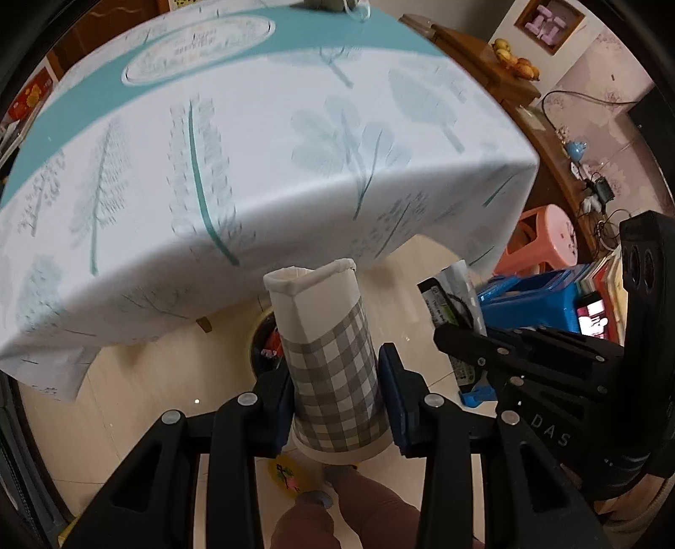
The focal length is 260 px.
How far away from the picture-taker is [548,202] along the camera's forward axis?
0.805 m

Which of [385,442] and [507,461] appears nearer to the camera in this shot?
[507,461]

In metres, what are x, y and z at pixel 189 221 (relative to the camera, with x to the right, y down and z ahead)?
(-0.082, -0.037, 0.126)

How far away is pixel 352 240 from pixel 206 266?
122 mm

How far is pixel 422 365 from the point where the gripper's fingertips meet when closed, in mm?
758

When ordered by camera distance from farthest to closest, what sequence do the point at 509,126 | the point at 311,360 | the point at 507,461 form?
the point at 509,126
the point at 311,360
the point at 507,461

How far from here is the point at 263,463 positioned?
0.641 metres

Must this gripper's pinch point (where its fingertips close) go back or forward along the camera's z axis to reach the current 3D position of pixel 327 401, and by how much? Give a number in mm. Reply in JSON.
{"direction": "back", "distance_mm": 50}

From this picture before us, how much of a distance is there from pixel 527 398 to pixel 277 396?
0.309 ft

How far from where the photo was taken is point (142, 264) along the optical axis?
0.122m

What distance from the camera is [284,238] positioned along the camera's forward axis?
16.6cm

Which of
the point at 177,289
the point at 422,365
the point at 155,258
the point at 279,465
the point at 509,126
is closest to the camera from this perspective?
the point at 155,258

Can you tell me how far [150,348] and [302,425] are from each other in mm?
841

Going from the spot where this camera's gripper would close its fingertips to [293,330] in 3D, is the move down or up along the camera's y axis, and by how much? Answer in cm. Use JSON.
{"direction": "up", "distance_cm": 2.2}

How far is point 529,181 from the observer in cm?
21.9

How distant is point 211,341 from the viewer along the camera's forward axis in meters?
0.715

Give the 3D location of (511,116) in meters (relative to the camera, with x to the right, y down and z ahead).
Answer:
(0.781, -0.759, 0.777)

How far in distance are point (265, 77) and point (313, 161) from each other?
0.112 metres

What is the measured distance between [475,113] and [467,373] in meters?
0.237

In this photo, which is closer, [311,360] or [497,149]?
[311,360]

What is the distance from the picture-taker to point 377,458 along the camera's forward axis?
69.4 cm

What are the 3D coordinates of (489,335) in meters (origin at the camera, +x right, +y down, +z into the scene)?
(0.091, 0.030, 0.134)

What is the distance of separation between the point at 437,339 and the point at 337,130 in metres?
0.150

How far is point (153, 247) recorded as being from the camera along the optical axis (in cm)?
12.1

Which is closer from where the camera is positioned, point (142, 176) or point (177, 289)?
point (142, 176)

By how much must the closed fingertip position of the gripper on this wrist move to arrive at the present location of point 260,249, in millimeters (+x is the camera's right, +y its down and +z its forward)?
(-51, -59, 38)

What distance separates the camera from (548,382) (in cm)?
7.7
